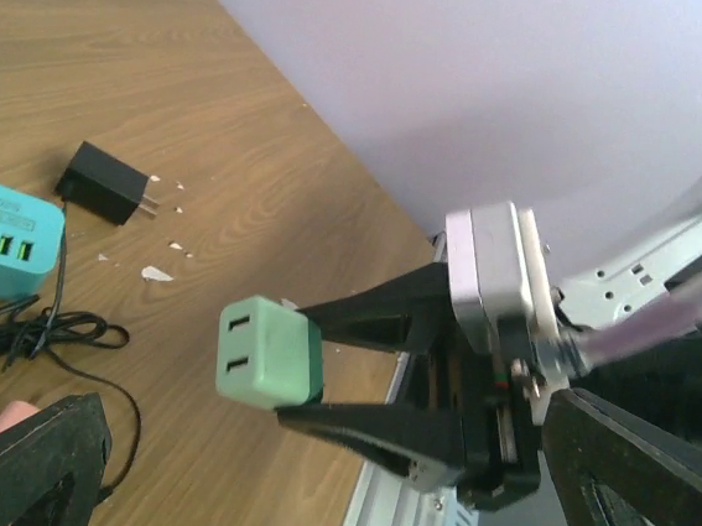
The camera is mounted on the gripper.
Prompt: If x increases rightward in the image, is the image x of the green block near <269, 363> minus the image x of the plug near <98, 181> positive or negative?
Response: positive

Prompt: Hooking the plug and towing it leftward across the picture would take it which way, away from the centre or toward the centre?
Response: away from the centre

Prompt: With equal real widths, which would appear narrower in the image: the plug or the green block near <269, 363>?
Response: the plug

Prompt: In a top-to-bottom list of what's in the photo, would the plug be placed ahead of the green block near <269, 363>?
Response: yes

